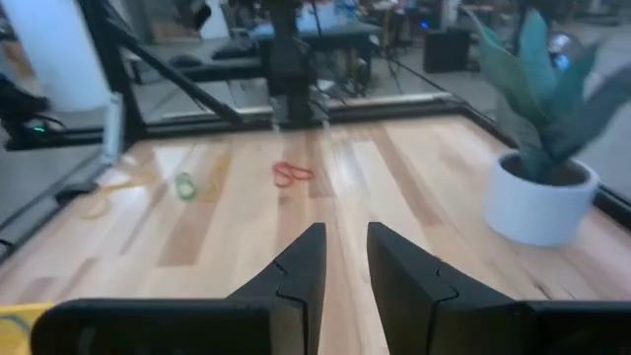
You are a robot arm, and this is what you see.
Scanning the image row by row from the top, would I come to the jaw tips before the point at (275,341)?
Yep
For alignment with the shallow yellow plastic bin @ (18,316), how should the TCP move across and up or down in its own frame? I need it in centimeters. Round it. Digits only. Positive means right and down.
-24, 13
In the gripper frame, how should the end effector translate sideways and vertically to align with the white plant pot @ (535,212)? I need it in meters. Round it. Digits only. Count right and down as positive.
0.22, 0.09
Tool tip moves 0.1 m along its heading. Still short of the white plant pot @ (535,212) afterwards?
Yep
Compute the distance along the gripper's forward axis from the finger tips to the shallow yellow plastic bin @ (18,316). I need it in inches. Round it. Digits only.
4
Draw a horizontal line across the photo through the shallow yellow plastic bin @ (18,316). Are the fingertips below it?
Nope
